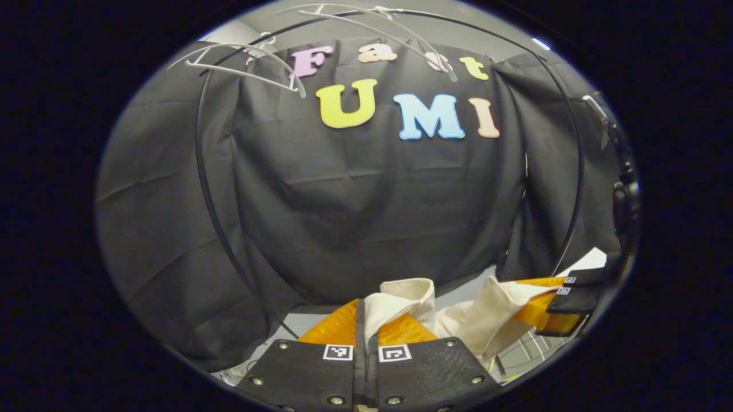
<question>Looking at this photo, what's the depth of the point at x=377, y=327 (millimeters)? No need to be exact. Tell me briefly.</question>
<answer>About 85 mm.</answer>
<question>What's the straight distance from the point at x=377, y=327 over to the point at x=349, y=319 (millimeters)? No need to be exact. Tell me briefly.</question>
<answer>They're about 21 mm apart.</answer>
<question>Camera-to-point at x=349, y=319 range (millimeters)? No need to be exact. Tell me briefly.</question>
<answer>Depth: 97 mm.</answer>
